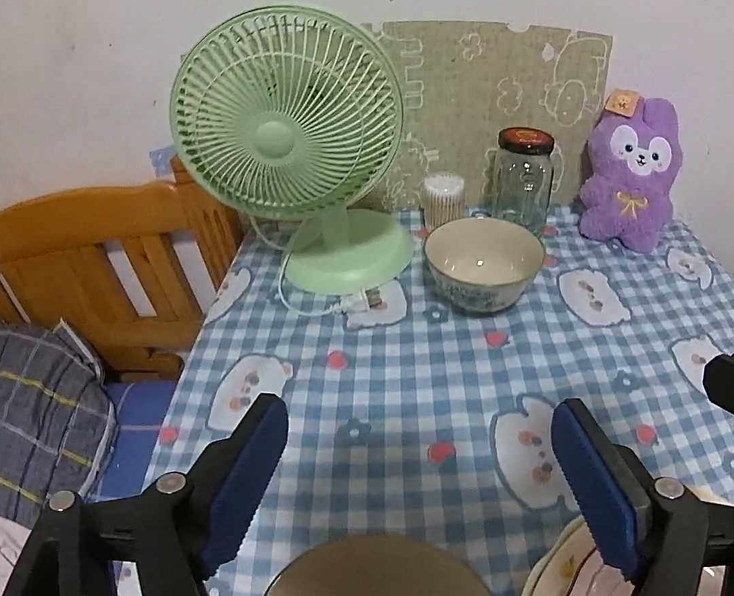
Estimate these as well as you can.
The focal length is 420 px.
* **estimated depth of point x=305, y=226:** 22 in
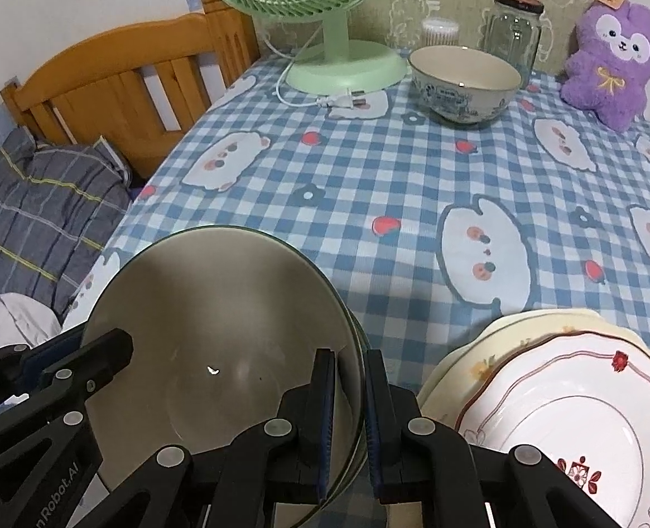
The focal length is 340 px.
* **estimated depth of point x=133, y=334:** 6 in
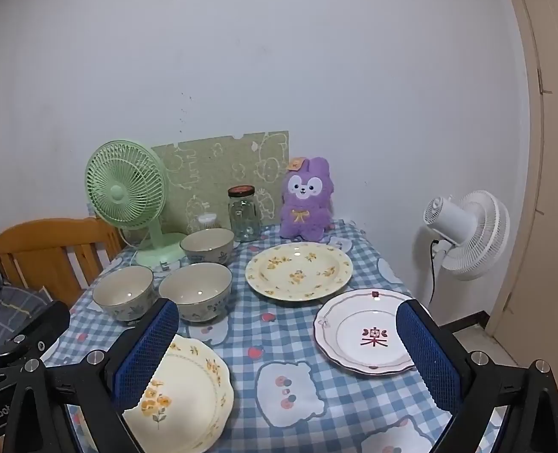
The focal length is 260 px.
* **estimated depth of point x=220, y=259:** 21 in
